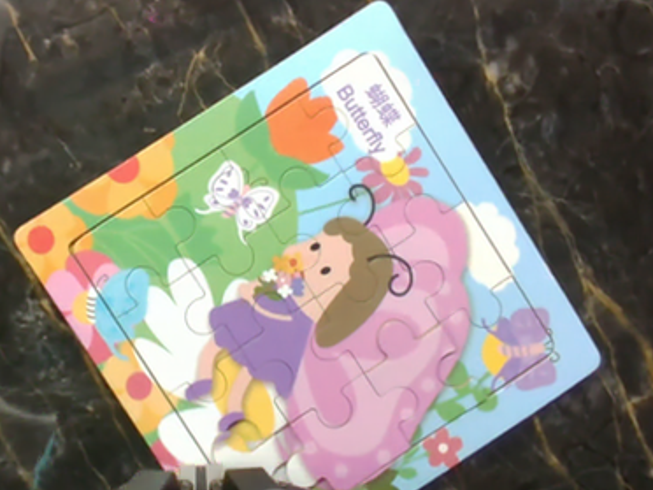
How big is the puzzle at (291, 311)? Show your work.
Physical size ≈ 14.7 cm
Edges: (129, 415), (495, 182)
Apparent size = √((495 - 129)² + (415 - 182)²) = 434 px
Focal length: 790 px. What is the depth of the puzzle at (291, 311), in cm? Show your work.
Depth = focal length × physical size / apparent size = 790 × 14.7 / 434 = 26.8 cm
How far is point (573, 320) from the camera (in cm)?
27.6
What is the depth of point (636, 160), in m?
0.279
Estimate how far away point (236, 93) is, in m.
0.265
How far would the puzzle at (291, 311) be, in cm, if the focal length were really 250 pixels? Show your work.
Depth = focal length × physical size / apparent size = 250 × 14.7 / 434 = 8.5 cm
